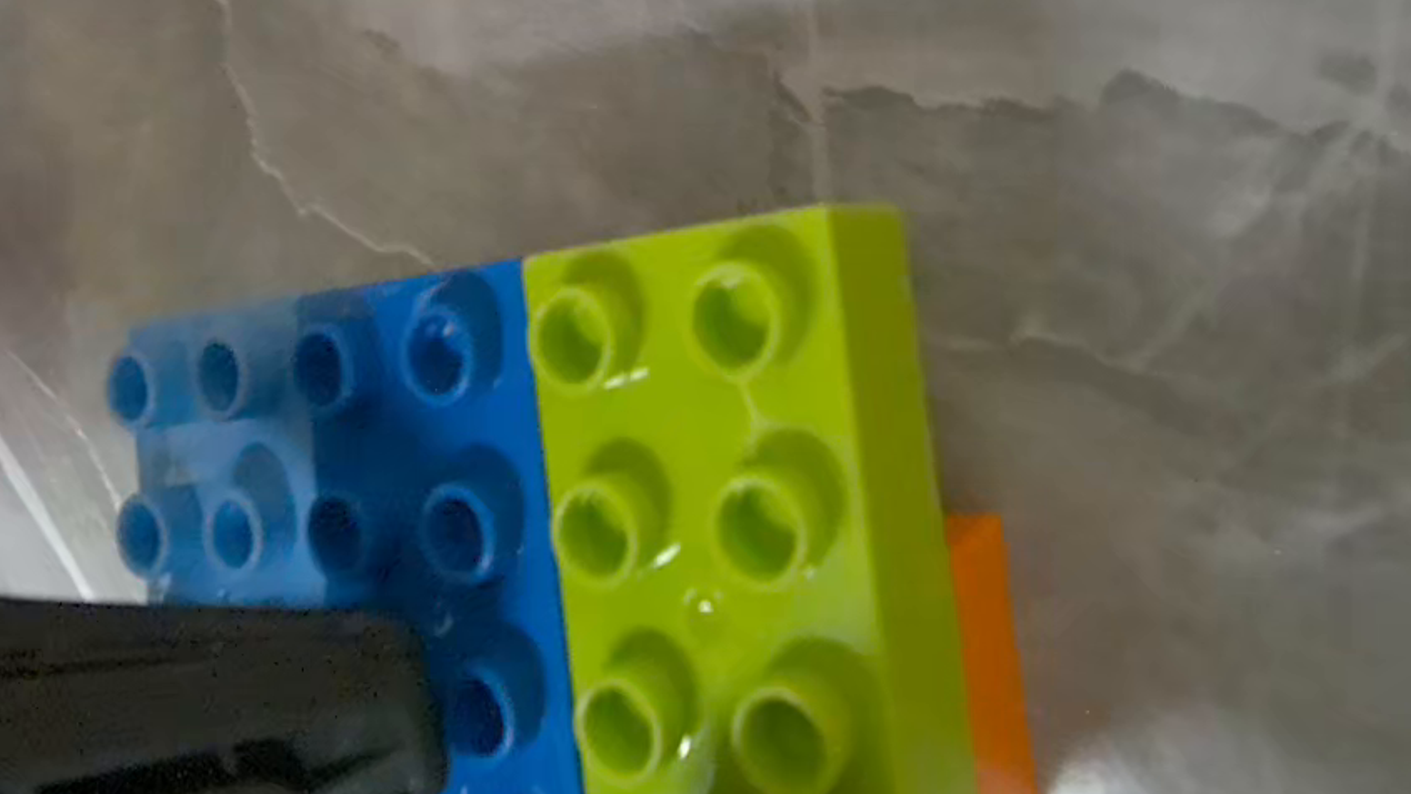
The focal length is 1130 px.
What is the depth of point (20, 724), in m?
0.086
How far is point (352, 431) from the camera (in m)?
0.118
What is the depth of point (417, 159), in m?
0.165
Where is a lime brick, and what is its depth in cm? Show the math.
Position in the image: (723, 349)
Edge pixels: (570, 661), (956, 612)
Size in the image = √((956 - 570)² + (661 - 612)²) = 389 px
True size ≈ 3.5 cm
Depth = focal length × true size / size in the image = 1130 × 3.5 / 389 = 10.2 cm
